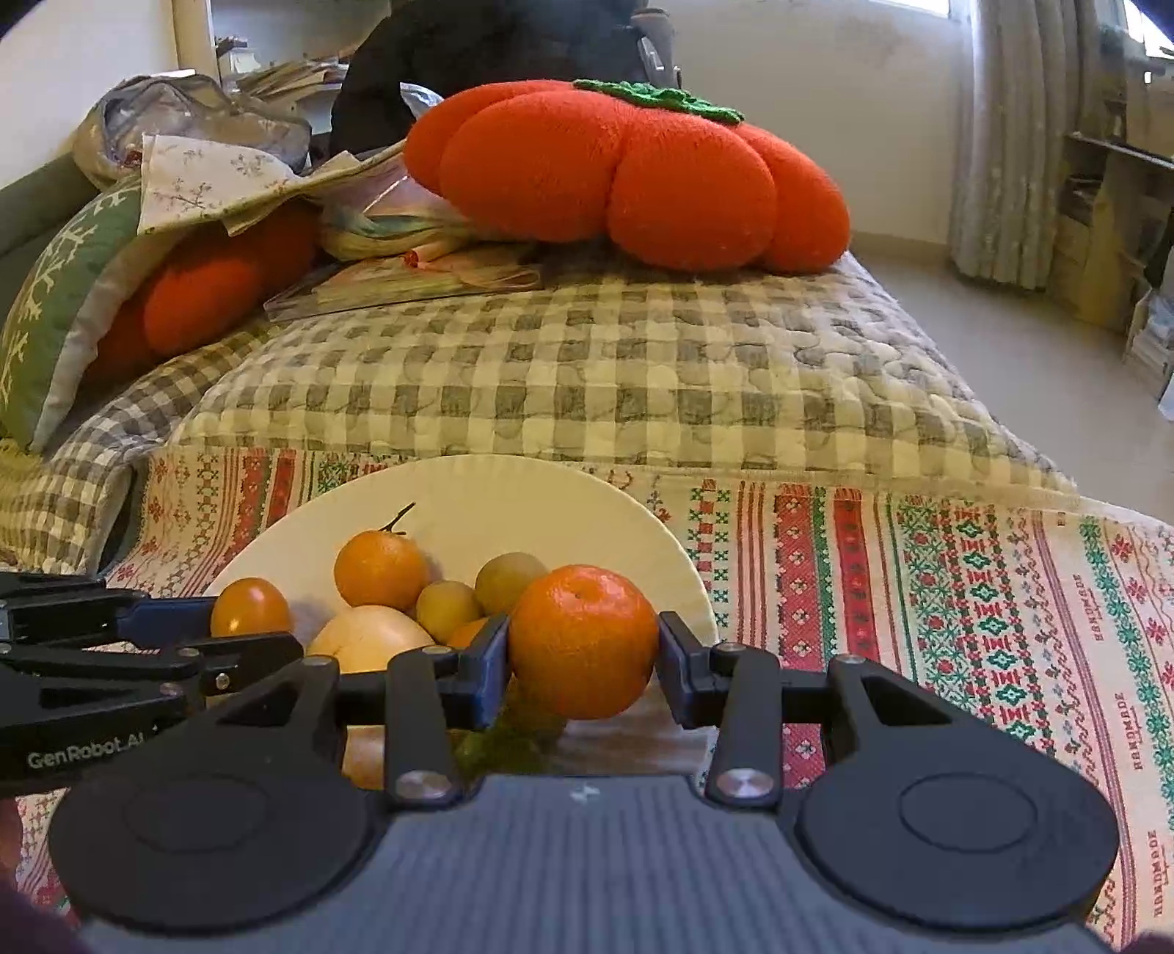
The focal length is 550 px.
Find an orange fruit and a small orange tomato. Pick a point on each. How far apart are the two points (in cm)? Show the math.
Orange fruit: at (585, 641), depth: about 11.8 cm
Small orange tomato: at (250, 607), depth: about 16.5 cm
Offset across the image: about 11.8 cm
Depth offset = 16.5 - 11.8 = 4.7 cm
Straight-line distance = sqrt(offset across the image^2 + depth offset^2) = sqrt(11.8^2 + 4.7^2) = 12.7 cm
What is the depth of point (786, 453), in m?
0.247
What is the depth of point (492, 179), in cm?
30.6
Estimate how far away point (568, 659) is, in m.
0.118
